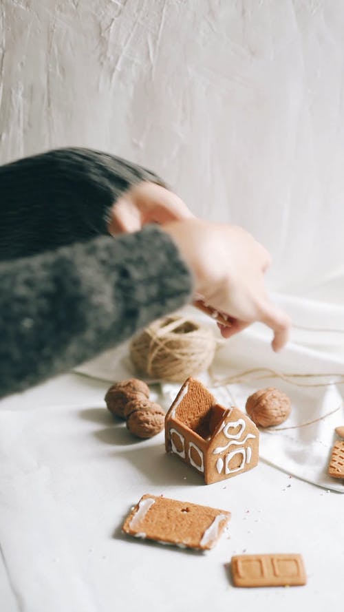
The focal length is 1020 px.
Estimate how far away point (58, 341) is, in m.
0.553
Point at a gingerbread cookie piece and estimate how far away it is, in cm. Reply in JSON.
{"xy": [176, 522], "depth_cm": 74.6}
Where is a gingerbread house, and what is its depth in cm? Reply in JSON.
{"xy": [210, 434], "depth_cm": 83.9}
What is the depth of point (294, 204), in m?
1.043
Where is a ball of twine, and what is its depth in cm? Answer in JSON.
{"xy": [173, 349], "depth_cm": 97.3}
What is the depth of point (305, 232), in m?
1.058
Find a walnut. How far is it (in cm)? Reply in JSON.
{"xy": [125, 395], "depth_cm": 90.0}
